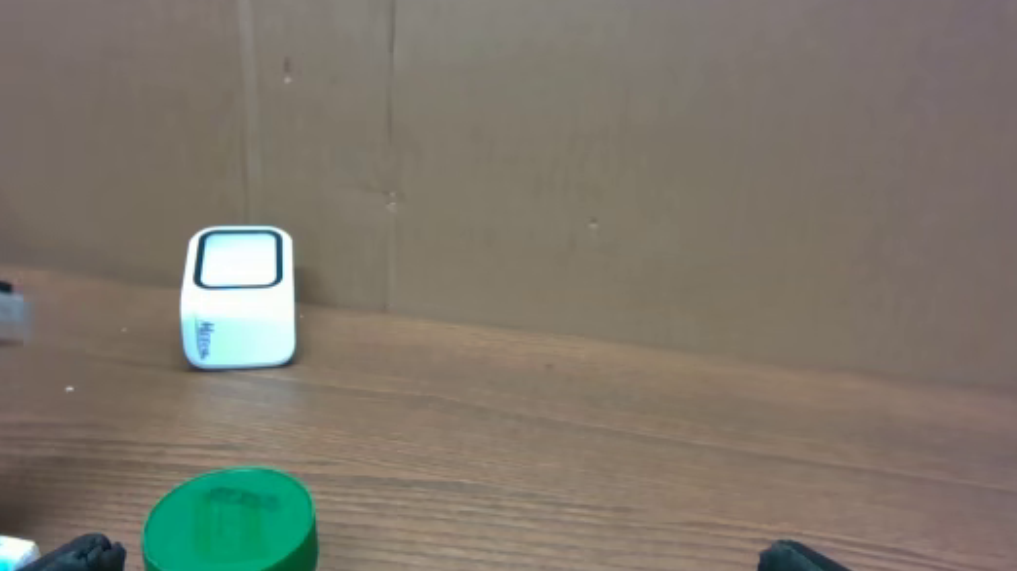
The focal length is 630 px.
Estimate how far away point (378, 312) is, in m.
0.664
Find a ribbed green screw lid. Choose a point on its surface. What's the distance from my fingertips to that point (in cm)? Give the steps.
Where the fingertips would meet: pixel (452, 570), depth ≈ 9.5 cm
Ribbed green screw lid: pixel (232, 523), depth ≈ 24.7 cm
Ahead = object depth - fingertip depth = 24.7 - 9.5 = 15.2 cm
Right of the fingertips ≈ -8.6 cm
Down from the fingertips ≈ 3.8 cm
Distance = sqrt(ahead^2 + right^2 + down^2) = sqrt(15.2^2 + (-8.6)^2 + 3.8^2) = 17.9 cm
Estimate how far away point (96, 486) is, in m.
0.387
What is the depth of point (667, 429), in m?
0.488
